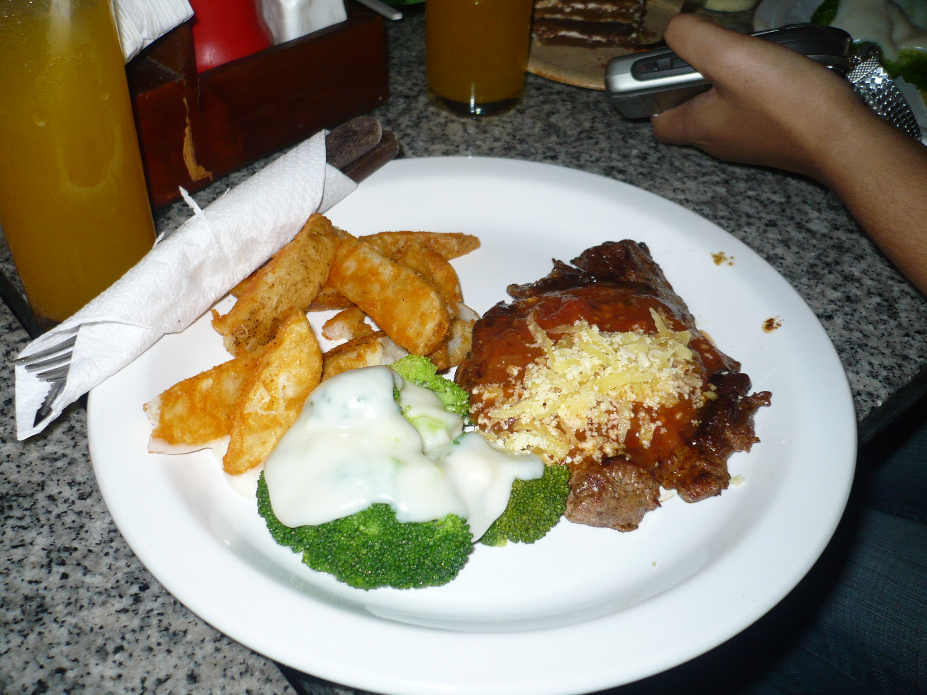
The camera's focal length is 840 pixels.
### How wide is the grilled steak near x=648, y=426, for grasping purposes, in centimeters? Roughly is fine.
Around 10 cm

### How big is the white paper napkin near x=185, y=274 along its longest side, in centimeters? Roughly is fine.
Around 14 cm

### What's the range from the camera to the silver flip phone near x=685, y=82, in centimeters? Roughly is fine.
Around 39 cm

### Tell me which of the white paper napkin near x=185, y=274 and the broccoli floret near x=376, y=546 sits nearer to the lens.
The broccoli floret

